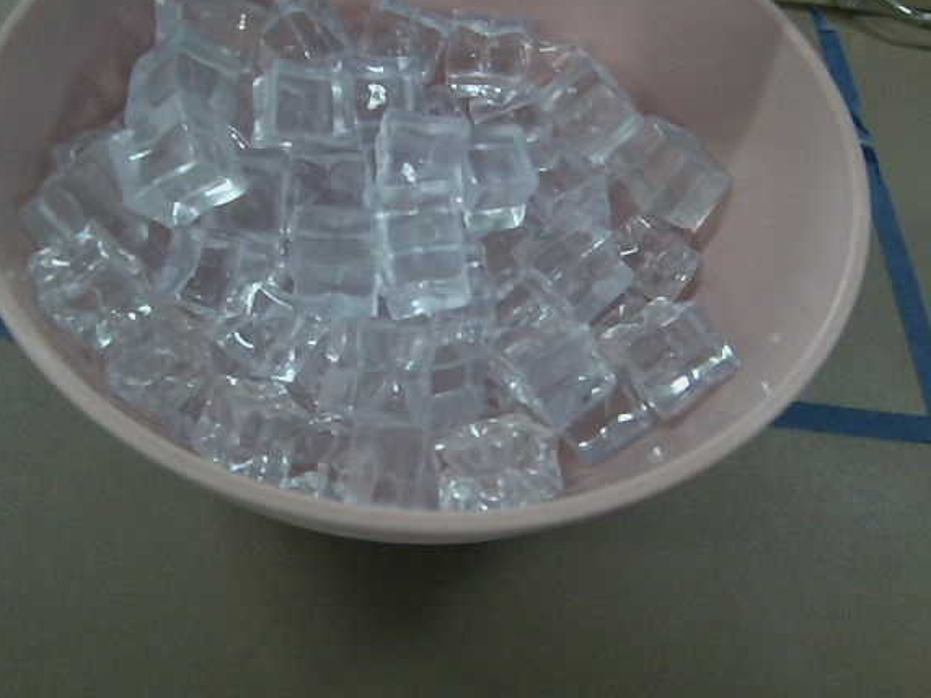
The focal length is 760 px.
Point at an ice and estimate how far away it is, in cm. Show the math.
Pixel: (498, 462)
Endpoints: (436, 471), (557, 455)
Size in pixels = sqrt((557 - 436)**2 + (471 - 455)**2) = 122 px
Real size ~ 2.9 cm
Distance = focal length * real size / size in pixels = 760 * 2.9 / 122 = 18.1 cm
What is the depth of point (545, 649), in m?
0.206
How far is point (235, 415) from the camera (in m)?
0.168
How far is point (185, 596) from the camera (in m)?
0.206
